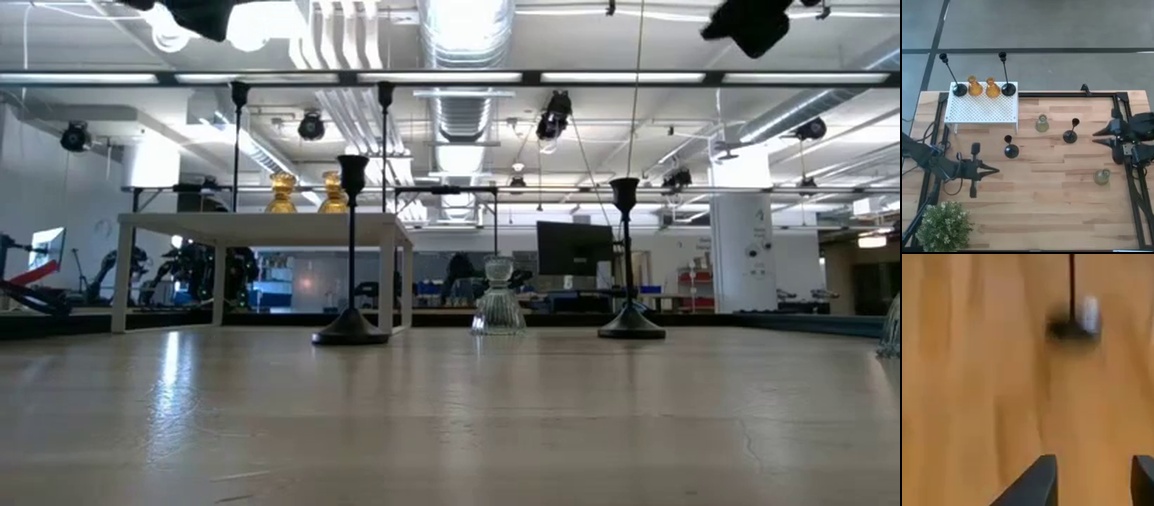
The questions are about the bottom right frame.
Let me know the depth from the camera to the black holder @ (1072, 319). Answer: 50.3 centimeters
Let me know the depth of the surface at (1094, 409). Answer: 44.3 centimeters
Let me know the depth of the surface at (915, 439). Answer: 43.8 centimeters
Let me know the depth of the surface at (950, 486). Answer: 40.2 centimeters
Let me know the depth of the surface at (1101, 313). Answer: 53.4 centimeters
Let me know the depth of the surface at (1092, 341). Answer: 49.6 centimeters
